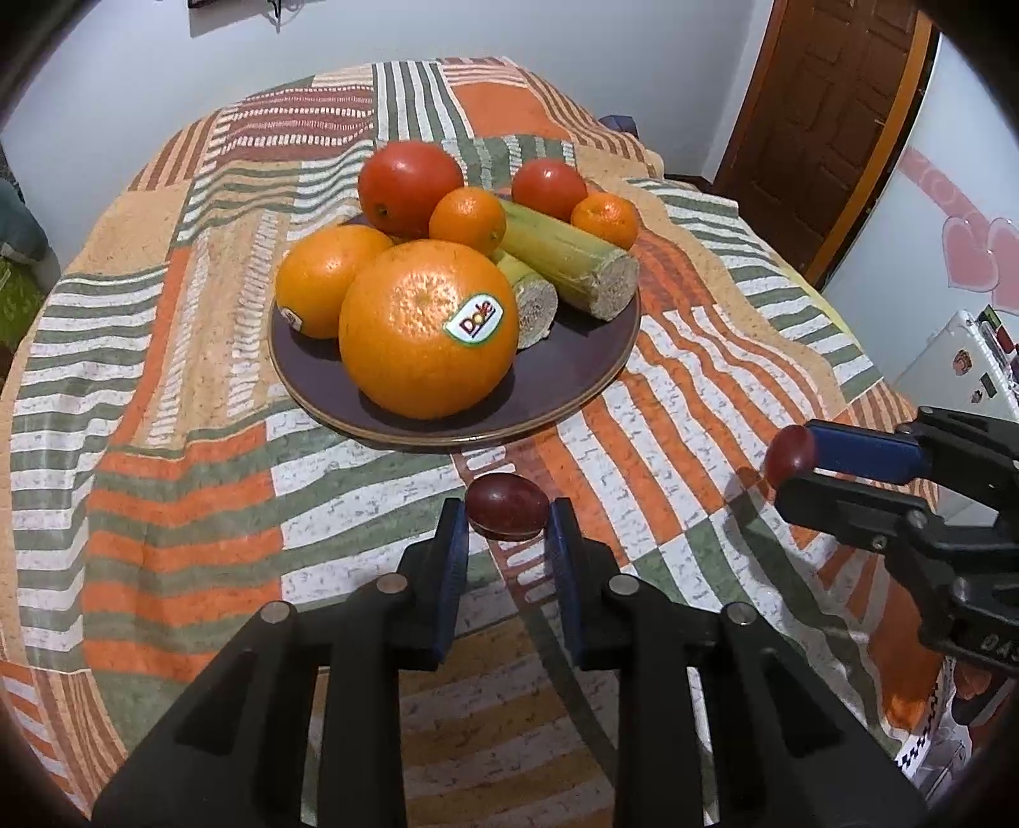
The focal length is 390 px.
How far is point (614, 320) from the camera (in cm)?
18.4
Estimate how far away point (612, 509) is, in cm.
13.4
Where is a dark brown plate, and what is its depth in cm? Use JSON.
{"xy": [557, 375], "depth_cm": 16.6}
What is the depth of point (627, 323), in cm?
17.9
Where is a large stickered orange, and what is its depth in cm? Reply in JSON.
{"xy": [430, 326], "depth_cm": 11.7}
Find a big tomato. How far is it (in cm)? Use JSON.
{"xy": [408, 176], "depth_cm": 14.3}
